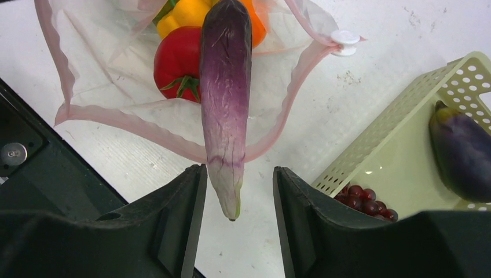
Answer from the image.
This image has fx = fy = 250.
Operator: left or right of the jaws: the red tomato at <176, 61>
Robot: left
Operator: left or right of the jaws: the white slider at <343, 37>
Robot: right
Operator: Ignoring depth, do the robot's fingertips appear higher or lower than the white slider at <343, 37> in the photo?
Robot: lower
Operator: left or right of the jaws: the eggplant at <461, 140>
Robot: right
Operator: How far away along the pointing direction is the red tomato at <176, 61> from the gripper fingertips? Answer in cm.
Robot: 11.8 centimetres
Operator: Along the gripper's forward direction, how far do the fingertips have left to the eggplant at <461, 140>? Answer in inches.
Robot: 5.2 inches
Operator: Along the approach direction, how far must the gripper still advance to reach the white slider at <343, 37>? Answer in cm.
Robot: 4.6 centimetres
